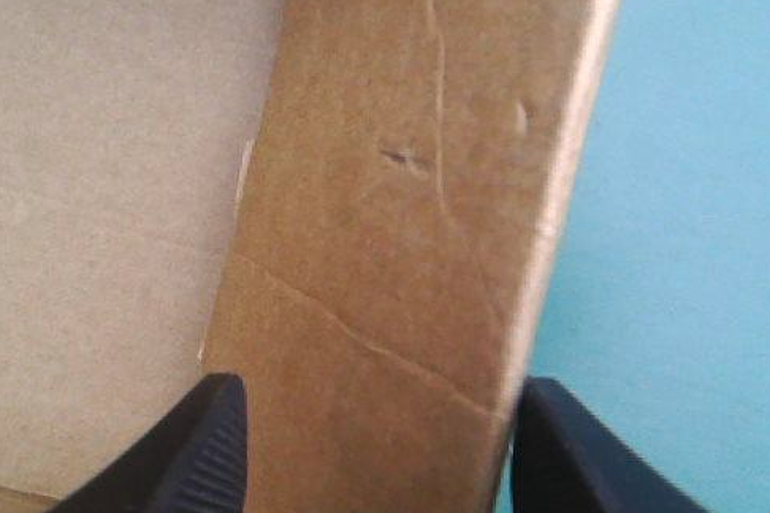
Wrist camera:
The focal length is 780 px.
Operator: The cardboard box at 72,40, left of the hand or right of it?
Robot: Left.
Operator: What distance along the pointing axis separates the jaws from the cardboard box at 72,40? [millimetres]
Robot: 121 millimetres.
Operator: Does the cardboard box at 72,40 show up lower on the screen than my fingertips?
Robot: No.
